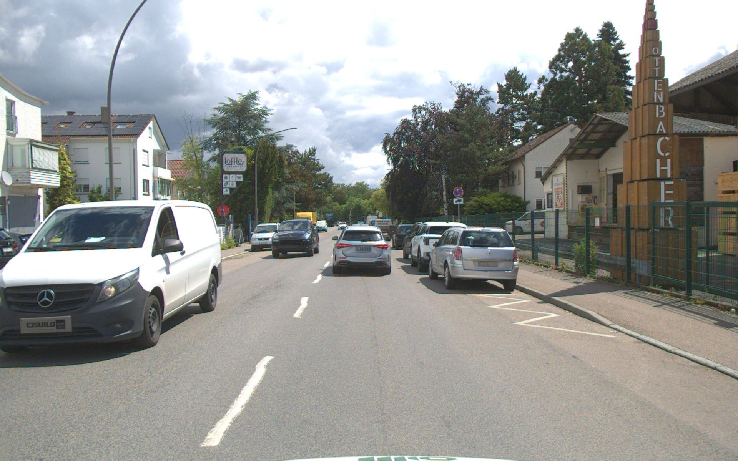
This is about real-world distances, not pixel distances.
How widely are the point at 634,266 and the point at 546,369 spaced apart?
27.6 feet

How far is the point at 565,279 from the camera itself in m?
16.0

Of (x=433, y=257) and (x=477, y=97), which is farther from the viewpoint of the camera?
(x=477, y=97)

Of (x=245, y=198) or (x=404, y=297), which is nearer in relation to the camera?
(x=404, y=297)

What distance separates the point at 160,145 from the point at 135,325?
64300 mm

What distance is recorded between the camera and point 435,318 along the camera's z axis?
10.4 metres

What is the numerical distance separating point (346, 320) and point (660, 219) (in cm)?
769

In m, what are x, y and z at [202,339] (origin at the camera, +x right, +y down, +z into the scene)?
(-2.32, 1.44, 8.34)

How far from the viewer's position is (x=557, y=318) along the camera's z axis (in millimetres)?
10554

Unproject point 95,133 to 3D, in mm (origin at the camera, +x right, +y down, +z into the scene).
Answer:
(-26868, -8543, 59730)

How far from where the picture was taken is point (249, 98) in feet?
203

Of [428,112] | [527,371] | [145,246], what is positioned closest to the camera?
[527,371]

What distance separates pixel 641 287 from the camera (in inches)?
533

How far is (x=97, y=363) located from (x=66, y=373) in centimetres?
51

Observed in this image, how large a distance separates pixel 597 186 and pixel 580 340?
3312 centimetres

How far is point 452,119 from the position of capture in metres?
61.1

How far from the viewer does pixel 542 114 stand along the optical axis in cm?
7420

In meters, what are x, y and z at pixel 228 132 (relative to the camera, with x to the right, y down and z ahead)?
(-14.26, -8.72, 60.40)

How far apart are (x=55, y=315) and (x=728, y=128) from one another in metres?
28.4

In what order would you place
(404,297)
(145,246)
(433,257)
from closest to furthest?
(145,246)
(404,297)
(433,257)

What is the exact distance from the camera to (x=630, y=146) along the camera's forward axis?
1526cm

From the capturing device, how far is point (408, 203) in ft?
218

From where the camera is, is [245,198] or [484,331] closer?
[484,331]
